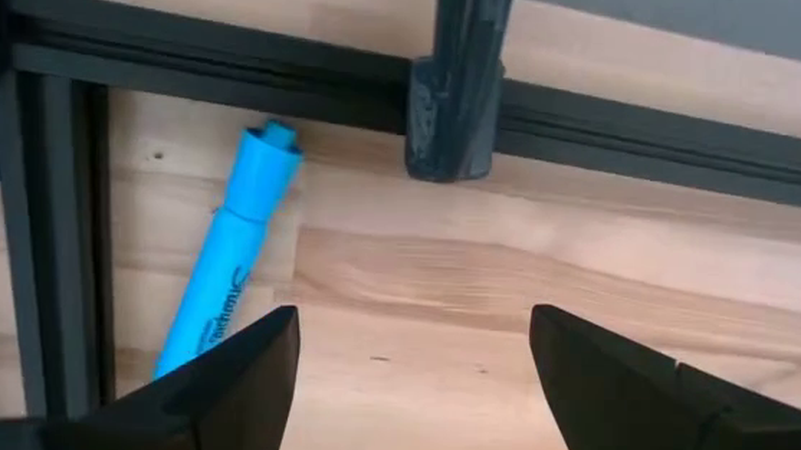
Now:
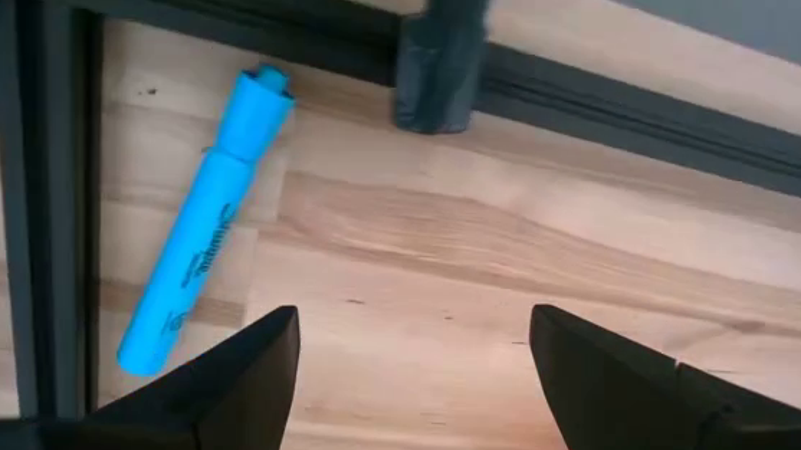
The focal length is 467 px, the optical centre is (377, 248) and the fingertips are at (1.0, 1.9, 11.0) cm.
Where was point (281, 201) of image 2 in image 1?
[297, 258]
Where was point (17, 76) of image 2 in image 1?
[20, 153]
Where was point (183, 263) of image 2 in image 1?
[197, 327]
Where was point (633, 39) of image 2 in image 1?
[660, 62]
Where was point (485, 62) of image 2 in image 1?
[502, 100]
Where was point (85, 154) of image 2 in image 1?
[93, 224]
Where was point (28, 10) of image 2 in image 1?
[29, 86]
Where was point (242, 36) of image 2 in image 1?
[244, 95]
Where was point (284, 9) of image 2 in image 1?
[286, 64]
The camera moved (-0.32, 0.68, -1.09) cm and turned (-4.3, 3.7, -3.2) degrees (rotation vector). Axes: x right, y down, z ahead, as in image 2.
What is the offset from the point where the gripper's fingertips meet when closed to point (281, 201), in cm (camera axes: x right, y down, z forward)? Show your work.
Match in image 1: (297, 258)
Lens distortion: small
Without the rotation = (297, 258) rotated by (4.3, -3.7, 3.2) degrees = (266, 217)
Disparity in y = 217 − 201 = 16 px
Pixels from centre = 217 − 248 = -31 px
Depth = (focal length × move down − pixels from centre × move ahead) / disparity = (467 × 0.68 − (-31) × (-1.09)) / 16 = (317.56 − 33.79) / 16 = 283.77 / 16 = 17.7 cm
Right of the camera = (x − centre x) × depth / focal length = (281 − 377) × 17.7 / 467 = -3.6 cm
Down from the camera = (y − centre y) × depth / focal length = (201 − 248) × 17.7 / 467 = -1.8 cm
From the fingertips = (right, down, depth) − fingertips = (-3.6, -1.8, 17.7) − (1.0, 1.9, 11.0) = (-4.6, -3.7, 6.7) cm
Between the fingers? no
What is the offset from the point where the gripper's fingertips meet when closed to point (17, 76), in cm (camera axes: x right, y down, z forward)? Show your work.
Match in image 1: (20, 153)
Lens distortion: small
Without the rotation = (20, 153) rotated by (4.3, -3.7, 3.2) degrees = (-31, 87)
Disparity in x = -31 − 17 = -48 px
Pixels from centre = -31 − 377 = -408 px
Depth = (focal length × move right − pixels from centre × move ahead) / disparity = (467 × (-0.32) − (-408) × (-1.09)) / (-48) = (-149.44 − 444.72) / (-48) = -594.16 / (-48) = 12.4 cm
Right of the camera = (x − centre x) × depth / focal length = (17 − 377) × 12.4 / 467 = -9.6 cm
Down from the camera = (y − centre y) × depth / focal length = (76 − 248) × 12.4 / 467 = -4.6 cm
From the fingertips = (right, down, depth) − fingertips = (-9.6, -4.6, 12.4) − (1.0, 1.9, 11.0) = (-10.6, -6.5, 1.4) cm
Between the fingers? no
